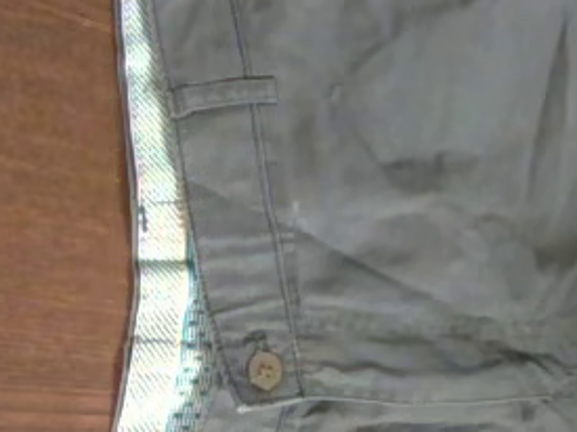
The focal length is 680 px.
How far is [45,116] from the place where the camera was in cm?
27.8

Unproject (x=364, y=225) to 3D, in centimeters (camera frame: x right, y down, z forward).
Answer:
(3.6, 0.5, 32.0)

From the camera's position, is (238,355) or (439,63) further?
(439,63)

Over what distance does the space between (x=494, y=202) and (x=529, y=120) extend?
1.96 inches

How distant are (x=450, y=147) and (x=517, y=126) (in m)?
0.04

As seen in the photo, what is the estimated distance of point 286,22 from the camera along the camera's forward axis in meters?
0.32

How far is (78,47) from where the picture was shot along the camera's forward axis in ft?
0.93

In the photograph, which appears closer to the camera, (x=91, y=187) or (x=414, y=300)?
(x=91, y=187)

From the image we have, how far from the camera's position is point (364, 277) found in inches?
12.58

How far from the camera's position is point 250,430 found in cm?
29.8

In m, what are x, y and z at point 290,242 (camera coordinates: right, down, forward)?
(0.002, 0.012, 0.309)

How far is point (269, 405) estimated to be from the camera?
30.1cm

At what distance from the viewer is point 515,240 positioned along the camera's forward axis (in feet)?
1.15

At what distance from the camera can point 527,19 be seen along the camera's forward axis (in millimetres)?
359

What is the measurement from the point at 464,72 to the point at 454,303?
4.58 inches

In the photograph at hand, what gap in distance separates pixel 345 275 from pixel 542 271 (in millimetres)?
117

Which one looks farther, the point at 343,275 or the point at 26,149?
the point at 343,275

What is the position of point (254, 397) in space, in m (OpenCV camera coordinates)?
(-0.015, 0.081, 0.299)

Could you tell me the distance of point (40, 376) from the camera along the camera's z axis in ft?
0.89

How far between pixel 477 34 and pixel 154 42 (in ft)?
0.53

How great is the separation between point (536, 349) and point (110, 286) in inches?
8.57
